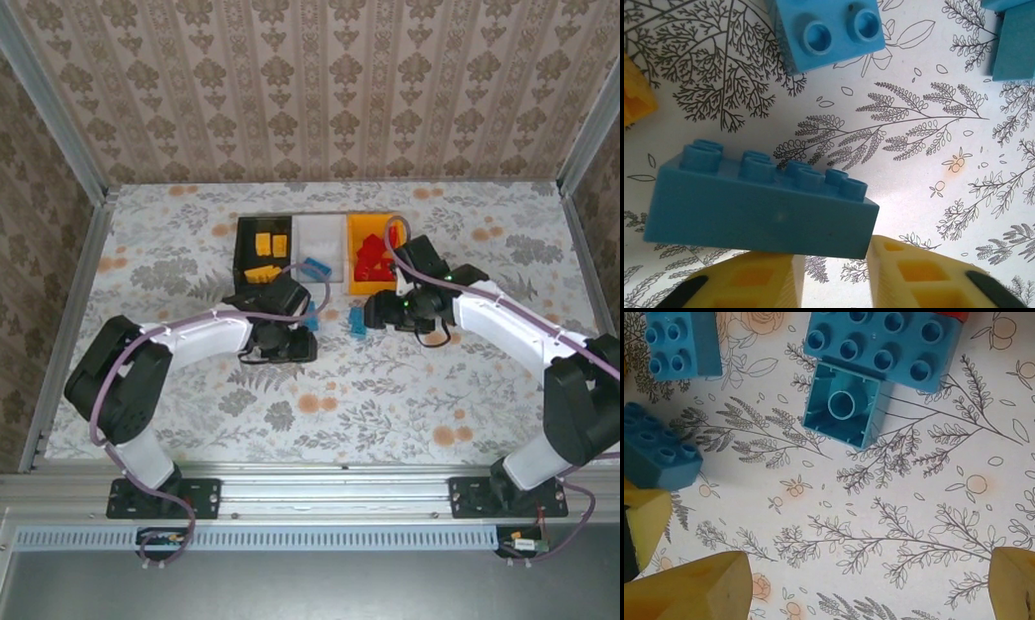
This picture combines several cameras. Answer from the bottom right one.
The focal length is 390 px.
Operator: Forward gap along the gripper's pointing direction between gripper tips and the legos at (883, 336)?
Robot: 9.2 centimetres
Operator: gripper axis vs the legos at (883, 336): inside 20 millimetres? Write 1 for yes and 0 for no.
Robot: 0
